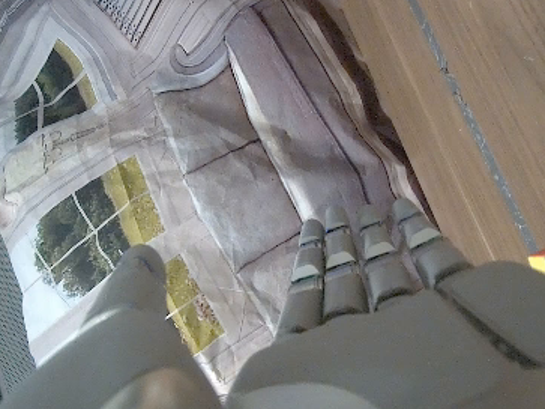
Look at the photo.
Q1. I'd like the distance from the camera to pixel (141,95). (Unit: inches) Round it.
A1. Around 28 inches.

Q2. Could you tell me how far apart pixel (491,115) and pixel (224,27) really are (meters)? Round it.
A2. Around 0.52 meters.

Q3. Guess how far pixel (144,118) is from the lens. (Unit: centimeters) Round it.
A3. Around 68 centimeters.

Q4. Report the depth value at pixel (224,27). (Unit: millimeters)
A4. Around 650 millimeters.

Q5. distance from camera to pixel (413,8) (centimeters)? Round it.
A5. Around 34 centimeters.

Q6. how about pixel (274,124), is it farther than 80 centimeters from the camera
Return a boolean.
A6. False

